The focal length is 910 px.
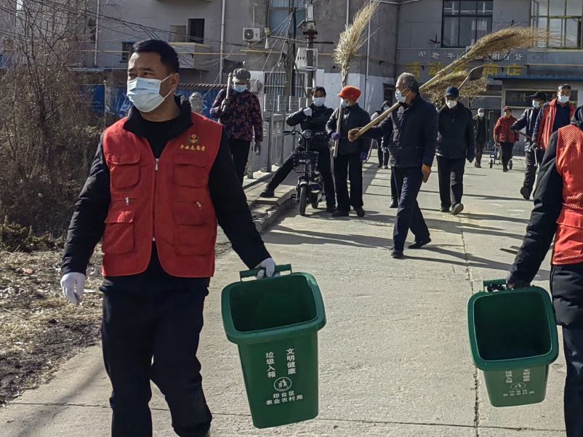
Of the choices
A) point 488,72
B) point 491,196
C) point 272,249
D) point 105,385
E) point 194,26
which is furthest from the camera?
point 194,26

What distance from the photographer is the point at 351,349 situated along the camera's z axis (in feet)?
19.7

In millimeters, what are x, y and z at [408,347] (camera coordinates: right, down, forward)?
(776, 841, 6032)

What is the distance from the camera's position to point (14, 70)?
16078 mm

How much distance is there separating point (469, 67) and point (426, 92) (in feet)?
6.09

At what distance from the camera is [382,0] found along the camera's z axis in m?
44.6

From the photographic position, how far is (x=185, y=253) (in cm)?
370

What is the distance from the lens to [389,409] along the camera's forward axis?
4.91 metres

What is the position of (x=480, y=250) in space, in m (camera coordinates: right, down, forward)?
(2.04, 0.35, 9.72)

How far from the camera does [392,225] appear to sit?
1166cm

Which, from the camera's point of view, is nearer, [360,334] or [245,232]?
[245,232]

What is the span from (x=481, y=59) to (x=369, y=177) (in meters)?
3.43

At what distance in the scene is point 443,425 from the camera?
15.3ft

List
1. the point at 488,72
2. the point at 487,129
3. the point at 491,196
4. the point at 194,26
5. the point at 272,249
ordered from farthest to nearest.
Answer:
the point at 194,26, the point at 487,129, the point at 488,72, the point at 491,196, the point at 272,249

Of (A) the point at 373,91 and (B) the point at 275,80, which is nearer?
(B) the point at 275,80

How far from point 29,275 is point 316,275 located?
8.66 feet

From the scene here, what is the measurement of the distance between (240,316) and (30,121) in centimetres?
1261

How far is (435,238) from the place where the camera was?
10545 mm

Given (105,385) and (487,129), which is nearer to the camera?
(105,385)

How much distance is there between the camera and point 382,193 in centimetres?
1587

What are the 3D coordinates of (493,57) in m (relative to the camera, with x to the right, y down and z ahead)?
(4.22, -3.36, 18.52)

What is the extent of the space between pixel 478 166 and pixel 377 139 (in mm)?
11626

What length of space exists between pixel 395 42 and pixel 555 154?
44935mm
